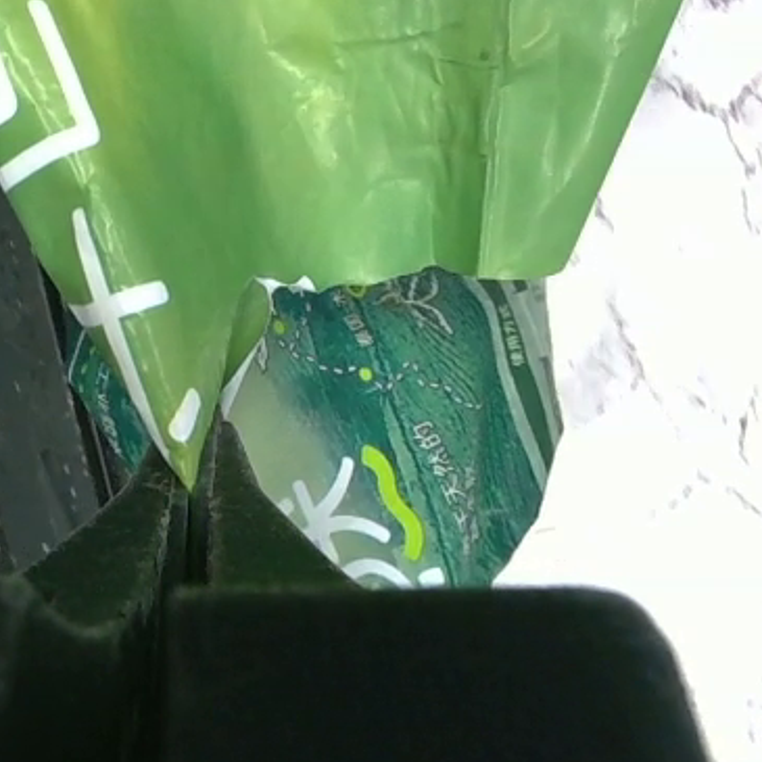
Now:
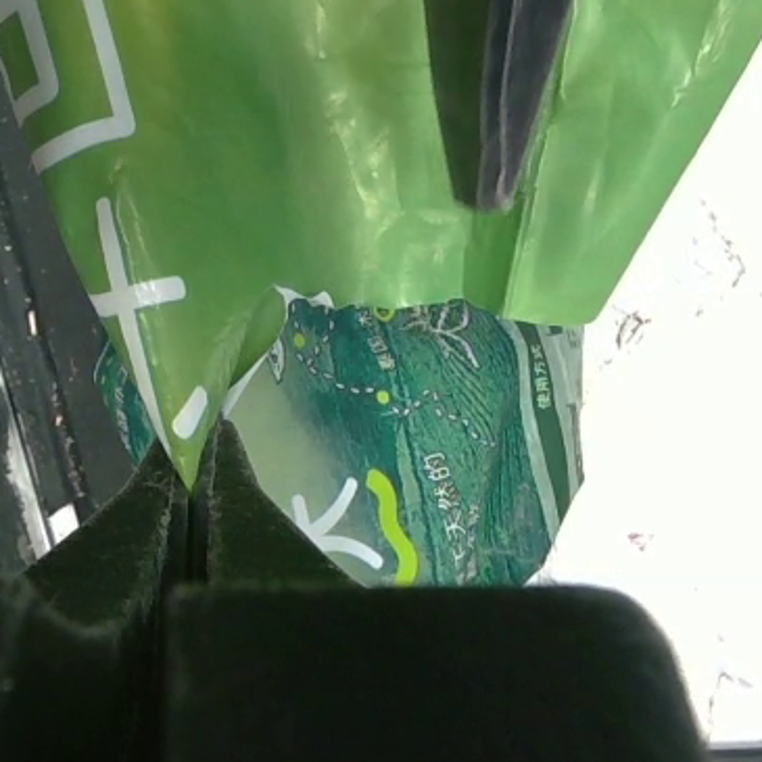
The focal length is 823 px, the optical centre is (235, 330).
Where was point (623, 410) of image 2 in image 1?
hidden
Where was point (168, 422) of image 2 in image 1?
moved
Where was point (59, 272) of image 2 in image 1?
out of view
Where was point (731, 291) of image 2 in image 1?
[632, 392]
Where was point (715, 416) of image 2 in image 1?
[607, 506]
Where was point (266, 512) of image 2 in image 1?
on the gripper
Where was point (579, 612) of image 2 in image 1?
on the gripper
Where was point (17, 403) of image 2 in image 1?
out of view
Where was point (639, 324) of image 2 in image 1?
hidden
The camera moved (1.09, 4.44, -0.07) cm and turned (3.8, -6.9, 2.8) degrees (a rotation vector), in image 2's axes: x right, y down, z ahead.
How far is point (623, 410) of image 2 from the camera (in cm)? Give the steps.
Match in image 1: hidden, so can't triangulate
Depth ≈ 26.8 cm
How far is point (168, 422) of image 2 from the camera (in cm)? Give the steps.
Match in image 1: it moved, so can't triangulate
Depth ≈ 10.7 cm
